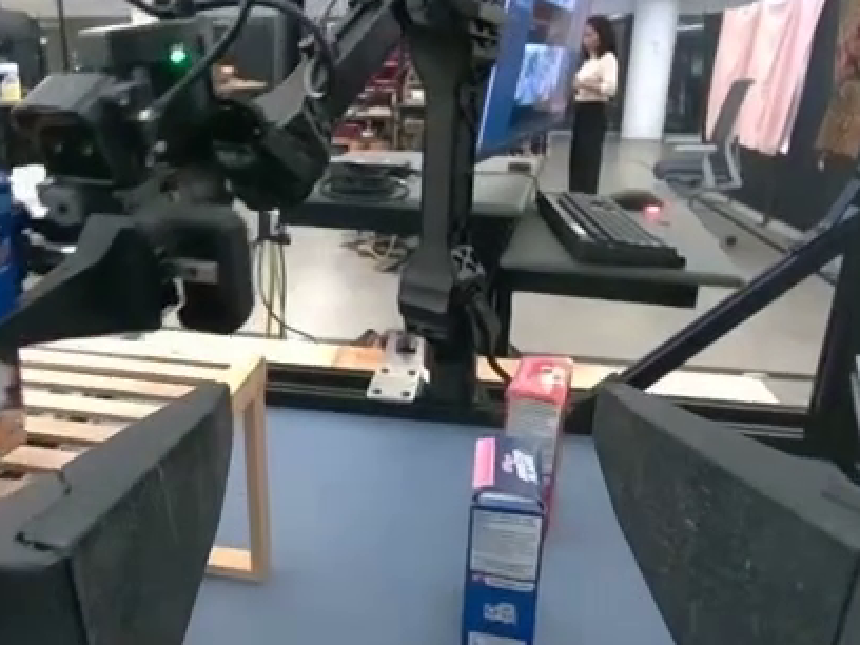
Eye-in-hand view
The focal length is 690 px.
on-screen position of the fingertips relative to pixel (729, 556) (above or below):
above
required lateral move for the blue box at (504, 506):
right
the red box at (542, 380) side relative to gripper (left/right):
right
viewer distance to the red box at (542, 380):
51.3 centimetres
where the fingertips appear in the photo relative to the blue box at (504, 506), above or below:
above
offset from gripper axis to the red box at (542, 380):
right 13.0 centimetres, down 18.1 centimetres
